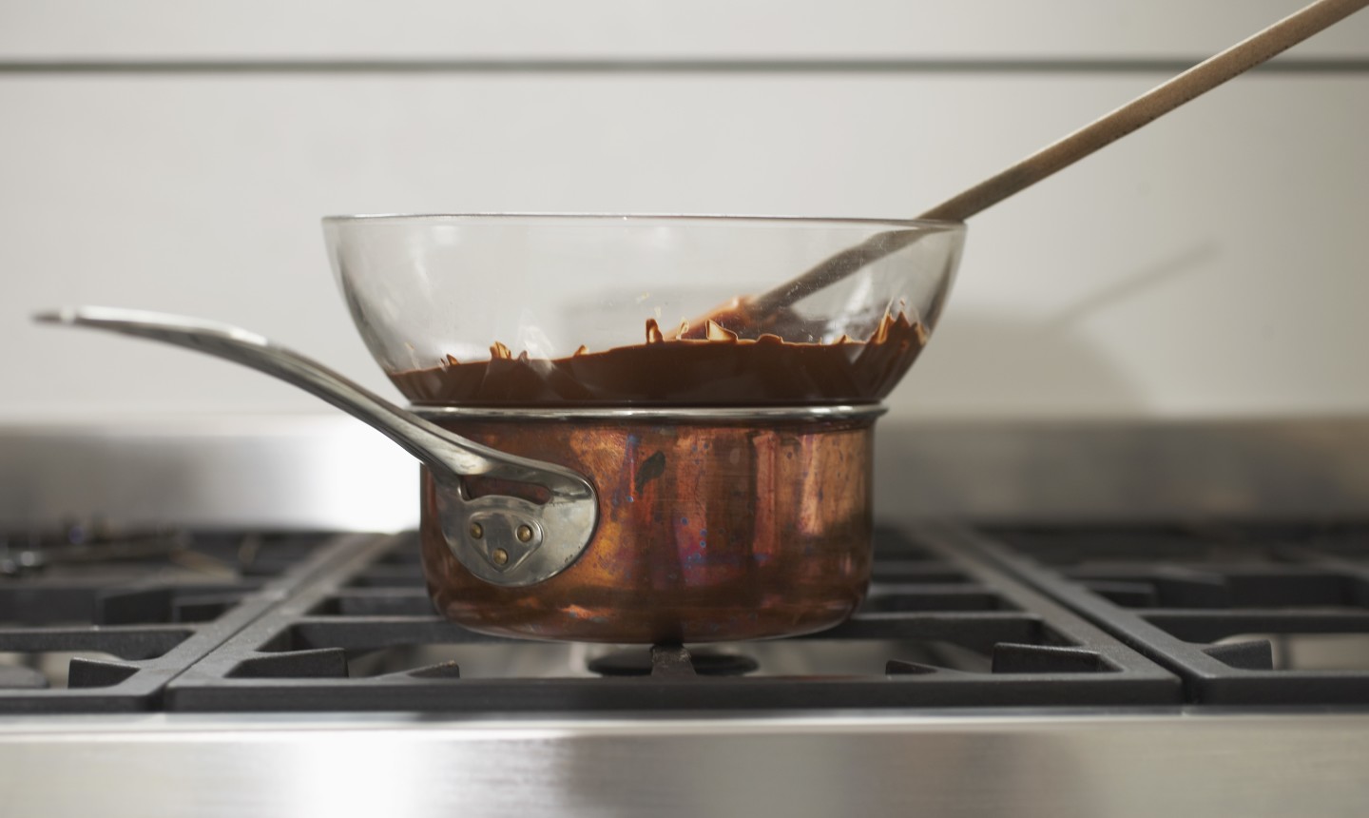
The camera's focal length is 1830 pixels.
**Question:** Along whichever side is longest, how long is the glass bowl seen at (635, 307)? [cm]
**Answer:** 20.3 cm.

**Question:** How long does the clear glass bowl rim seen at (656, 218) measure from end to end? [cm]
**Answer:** 22.1 cm.

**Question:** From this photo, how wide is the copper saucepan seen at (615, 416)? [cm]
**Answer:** 14.6 cm.

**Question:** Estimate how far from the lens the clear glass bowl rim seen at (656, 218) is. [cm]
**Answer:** 61.1 cm.

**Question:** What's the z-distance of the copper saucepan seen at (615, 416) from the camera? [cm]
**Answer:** 63.0 cm.

